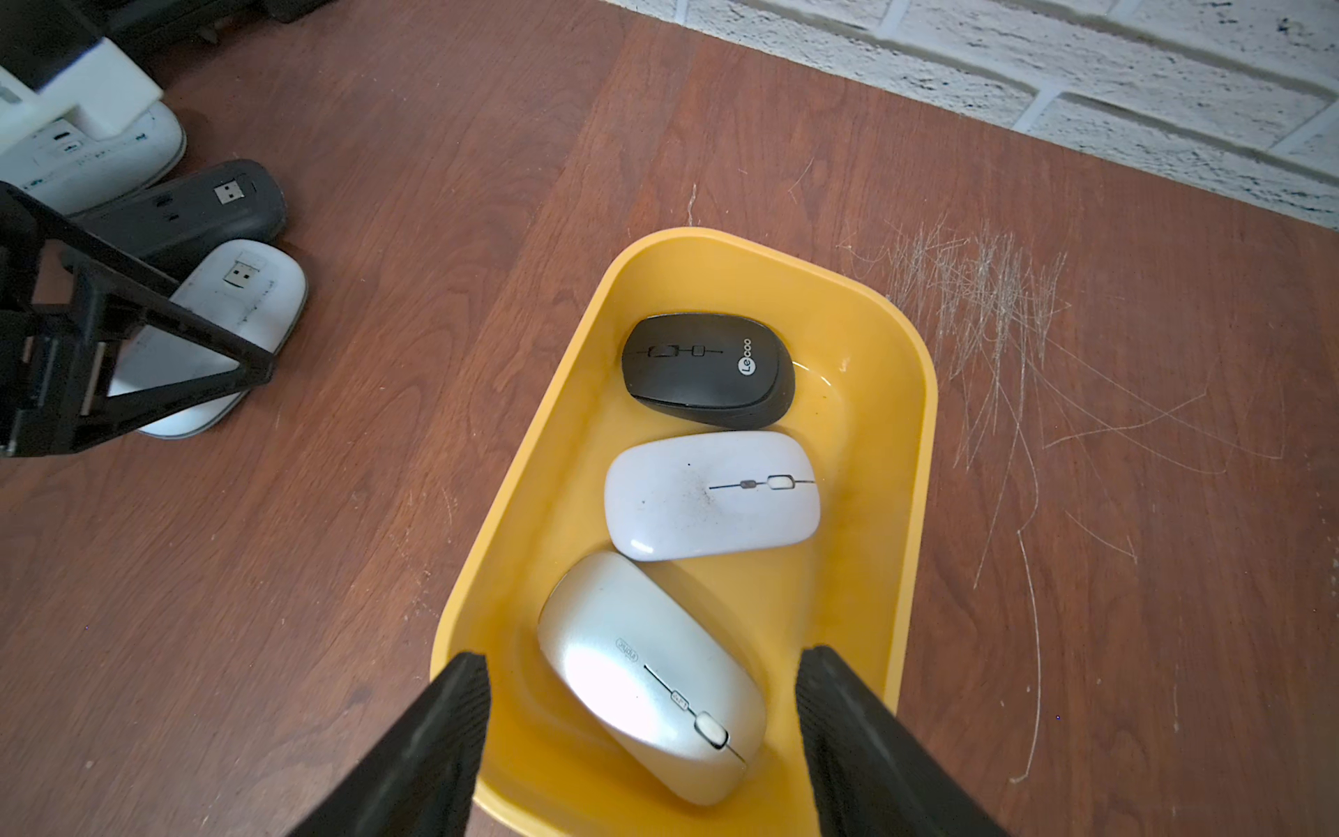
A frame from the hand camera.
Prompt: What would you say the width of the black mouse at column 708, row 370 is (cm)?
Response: 5.8

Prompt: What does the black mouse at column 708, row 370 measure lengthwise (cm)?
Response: 9.6

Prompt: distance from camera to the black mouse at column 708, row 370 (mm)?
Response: 250

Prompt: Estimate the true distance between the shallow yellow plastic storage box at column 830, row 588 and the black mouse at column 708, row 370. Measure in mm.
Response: 120

